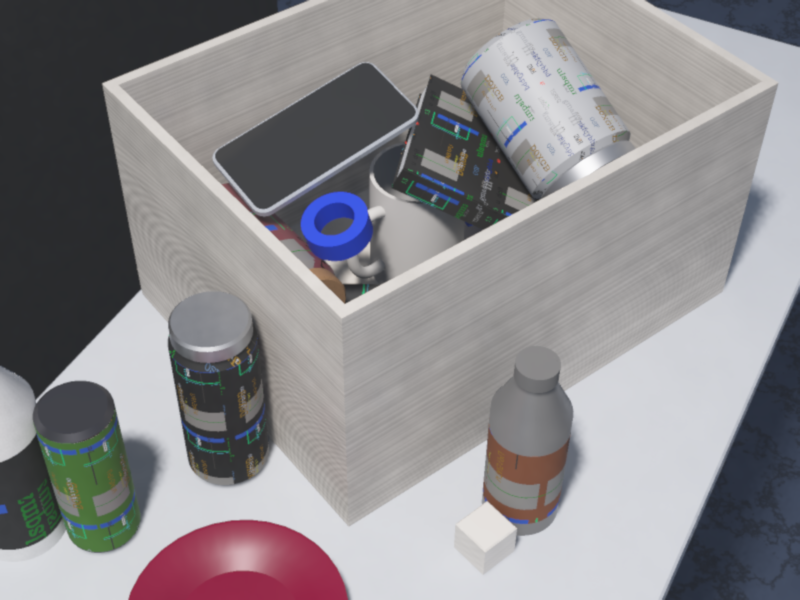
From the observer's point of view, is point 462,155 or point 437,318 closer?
point 437,318

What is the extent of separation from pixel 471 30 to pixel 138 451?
1.572ft

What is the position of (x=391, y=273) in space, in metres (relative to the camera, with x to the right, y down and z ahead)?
(-0.007, -0.022, 1.082)

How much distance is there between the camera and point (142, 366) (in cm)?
103.9

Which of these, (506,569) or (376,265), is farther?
(376,265)

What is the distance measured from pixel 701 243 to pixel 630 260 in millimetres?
91

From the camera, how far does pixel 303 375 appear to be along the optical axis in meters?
0.87

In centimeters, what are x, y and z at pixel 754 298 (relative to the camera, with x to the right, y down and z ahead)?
(30.5, -0.1, 110.0)

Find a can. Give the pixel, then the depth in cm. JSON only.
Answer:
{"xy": [87, 465], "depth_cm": 83.9}

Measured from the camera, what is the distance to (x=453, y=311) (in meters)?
0.85

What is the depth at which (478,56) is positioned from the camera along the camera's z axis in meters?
0.98

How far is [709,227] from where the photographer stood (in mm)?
1017

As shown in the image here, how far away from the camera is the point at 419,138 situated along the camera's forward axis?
3.310ft

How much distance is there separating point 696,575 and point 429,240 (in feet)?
3.55

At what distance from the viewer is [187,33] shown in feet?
5.02

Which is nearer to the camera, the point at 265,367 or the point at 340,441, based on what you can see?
the point at 340,441

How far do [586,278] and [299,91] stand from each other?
29.7cm

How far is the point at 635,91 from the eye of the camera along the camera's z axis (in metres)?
1.07
